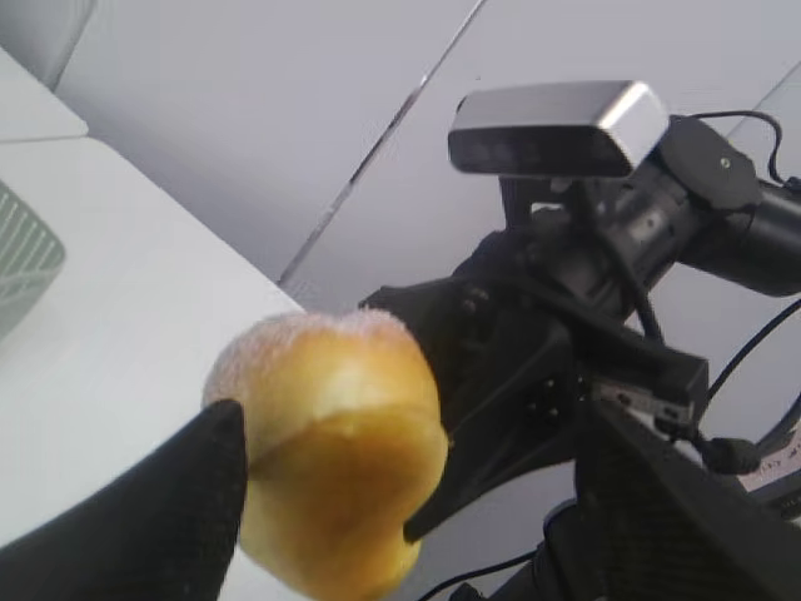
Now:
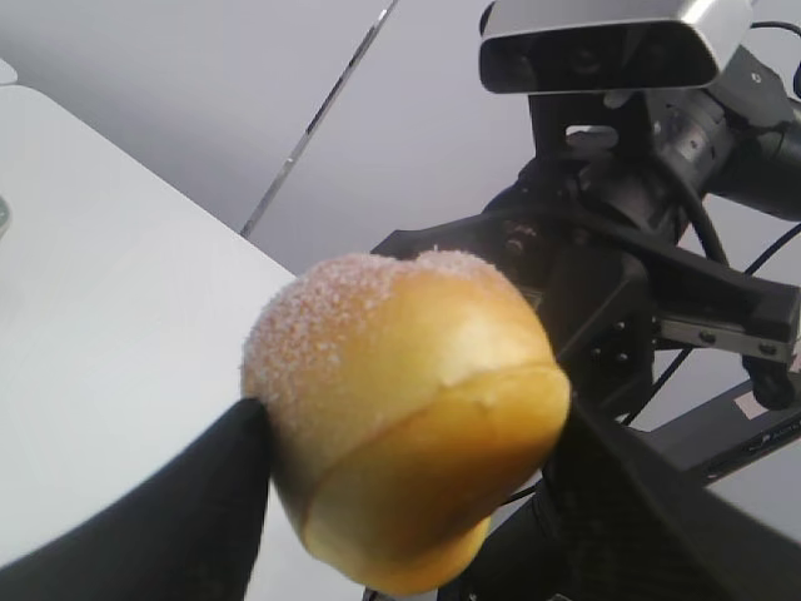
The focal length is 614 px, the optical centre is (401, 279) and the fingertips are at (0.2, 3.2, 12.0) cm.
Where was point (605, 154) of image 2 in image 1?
[560, 229]
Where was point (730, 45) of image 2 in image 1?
[646, 146]
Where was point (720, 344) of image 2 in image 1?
[634, 406]
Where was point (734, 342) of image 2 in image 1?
[645, 404]
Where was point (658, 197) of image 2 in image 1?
[603, 270]
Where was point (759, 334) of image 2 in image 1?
[663, 399]
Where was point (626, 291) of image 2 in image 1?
[550, 353]
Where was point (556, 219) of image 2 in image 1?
[505, 285]
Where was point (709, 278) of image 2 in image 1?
[627, 346]
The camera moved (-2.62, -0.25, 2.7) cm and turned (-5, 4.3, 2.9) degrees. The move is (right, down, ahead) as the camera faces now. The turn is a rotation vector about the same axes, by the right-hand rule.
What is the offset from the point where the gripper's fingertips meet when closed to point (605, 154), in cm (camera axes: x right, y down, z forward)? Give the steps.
Match in image 1: (560, 229)
Lens distortion: small
Corrected for the turn = (560, 229) rotated by (5, -4.3, -2.9) degrees = (509, 169)
Disparity in x = 509 - 605 = -96 px
Pixels from centre = 509 - 401 = 108 px
Depth = (focal length * move right - pixels from centre * move ahead) / disparity = (614 * (-2.62) - 108 * 2.7) / (-96) = (-1608.68 - 291.6) / (-96) = -1900.28 / (-96) = 19.8 cm
Right of the camera = (x - centre x) * depth / focal length = (605 - 401) * 19.8 / 614 = 6.6 cm
Down from the camera = (y - centre y) * depth / focal length = (154 - 279) * 19.8 / 614 = -4.0 cm
From the fingertips = (right, down, depth) - fingertips = (6.6, -4.0, 19.8) - (0.2, 3.2, 12.0) = (6.4, -7.2, 7.8) cm
Between the fingers? no
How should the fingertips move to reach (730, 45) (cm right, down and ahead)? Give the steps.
Match in image 1: (646, 146)
Lens distortion: small
Corrected for the turn = (646, 146) rotated by (5, -4.3, -2.9) degrees = (591, 82)
Disparity in x = 591 - 730 = -139 px
Pixels from centre = 591 - 401 = 190 px
Depth = (focal length * move right - pixels from centre * move ahead) / disparity = (614 * (-2.62) - 190 * 2.7) / (-139) = (-1608.68 - 513) / (-139) = -2121.68 / (-139) = 15.3 cm
Right of the camera = (x - centre x) * depth / focal length = (730 - 401) * 15.3 / 614 = 8.2 cm
Down from the camera = (y - centre y) * depth / focal length = (45 - 279) * 15.3 / 614 = -5.8 cm
From the fingertips = (right, down, depth) - fingertips = (8.2, -5.8, 15.3) - (0.2, 3.2, 12.0) = (8.0, -9.0, 3.3) cm
Between the fingers? no
